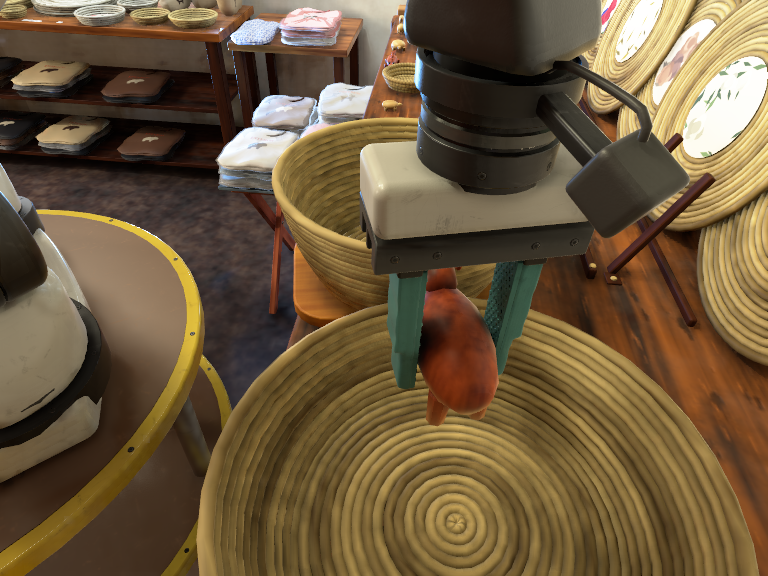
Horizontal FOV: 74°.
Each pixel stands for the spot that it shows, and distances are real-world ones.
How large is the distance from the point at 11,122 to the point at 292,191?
2.77 m

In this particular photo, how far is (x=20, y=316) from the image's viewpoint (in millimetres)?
405

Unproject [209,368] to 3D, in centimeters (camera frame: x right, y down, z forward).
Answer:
(-28.1, 13.0, 81.9)

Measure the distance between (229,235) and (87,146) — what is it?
0.96 m

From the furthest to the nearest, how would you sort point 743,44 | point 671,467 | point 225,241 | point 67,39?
point 67,39, point 225,241, point 743,44, point 671,467

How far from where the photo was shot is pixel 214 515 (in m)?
0.32

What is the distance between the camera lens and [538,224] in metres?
0.24

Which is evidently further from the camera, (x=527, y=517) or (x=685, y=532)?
(x=527, y=517)

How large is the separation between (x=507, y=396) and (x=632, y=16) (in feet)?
2.87

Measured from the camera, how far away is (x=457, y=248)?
0.794ft

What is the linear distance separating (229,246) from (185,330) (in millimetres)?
1669

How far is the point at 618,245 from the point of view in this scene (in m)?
0.68

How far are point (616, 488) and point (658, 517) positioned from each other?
1.49 inches

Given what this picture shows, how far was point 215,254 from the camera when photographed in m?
2.13

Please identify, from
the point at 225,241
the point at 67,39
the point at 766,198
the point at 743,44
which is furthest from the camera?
the point at 67,39

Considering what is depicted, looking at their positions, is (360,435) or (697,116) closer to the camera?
(360,435)

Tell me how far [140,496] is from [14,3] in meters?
2.48

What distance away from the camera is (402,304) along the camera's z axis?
27.5 centimetres

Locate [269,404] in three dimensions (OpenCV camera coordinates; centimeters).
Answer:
(-8.9, 9.0, 39.3)

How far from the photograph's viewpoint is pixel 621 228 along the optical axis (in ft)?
0.54

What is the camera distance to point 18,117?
2.62 m

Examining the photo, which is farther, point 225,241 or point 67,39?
point 67,39

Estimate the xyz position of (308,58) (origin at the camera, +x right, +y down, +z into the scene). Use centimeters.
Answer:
(-38.0, -115.4, 255.4)
